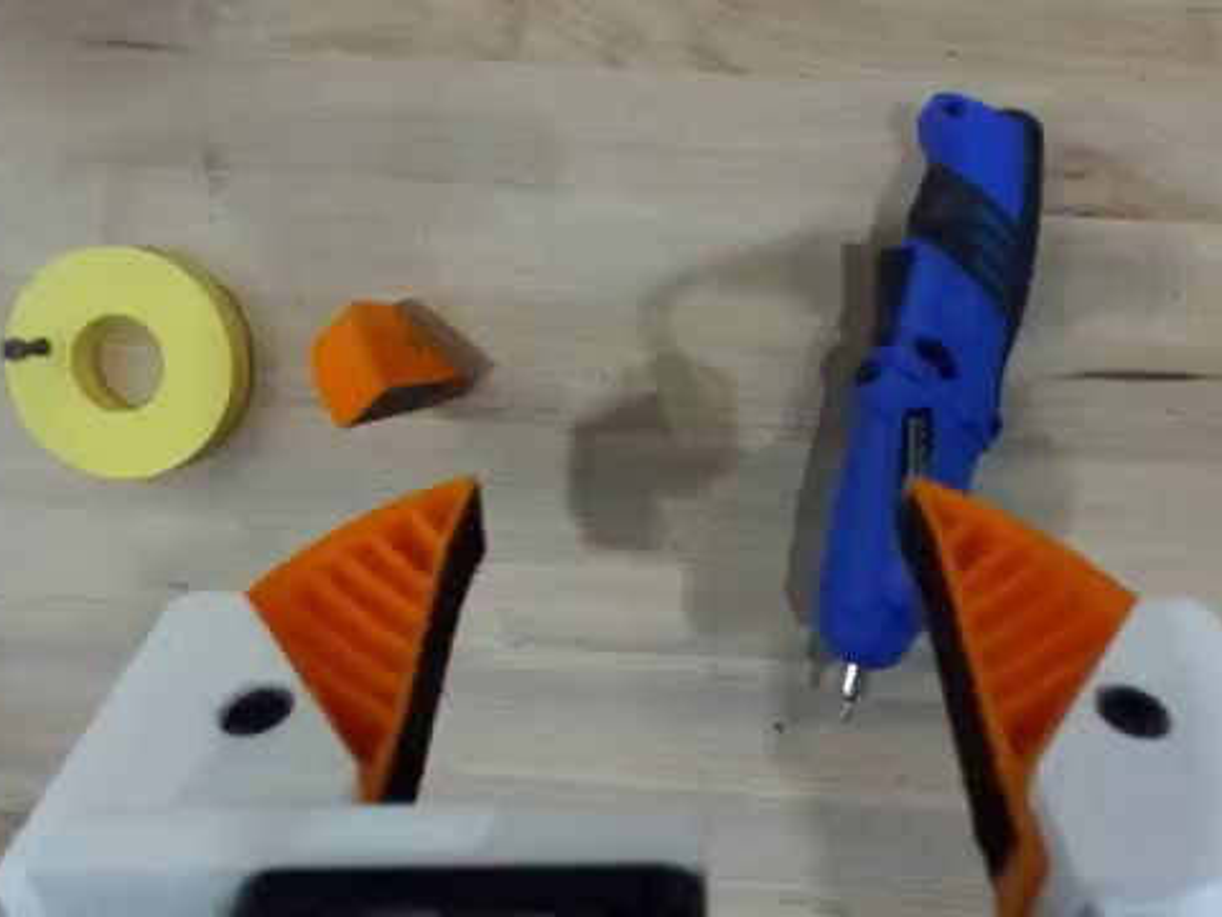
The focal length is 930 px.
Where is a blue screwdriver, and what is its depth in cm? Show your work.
Pixel: (953, 278)
Endpoints: (872, 667), (988, 109)
Size in pixels = √((988 − 872)² + (667 − 109)²) = 570 px
Real size ≈ 19.8 cm
Distance from the camera = focal length × real size ÷ size in pixels = 930 × 19.8 ÷ 570 = 32.3 cm
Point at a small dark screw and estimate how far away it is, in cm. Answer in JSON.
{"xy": [21, 347], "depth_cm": 34.3}
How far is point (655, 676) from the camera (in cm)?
38.1
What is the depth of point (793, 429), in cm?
36.6
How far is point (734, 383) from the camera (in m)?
0.36
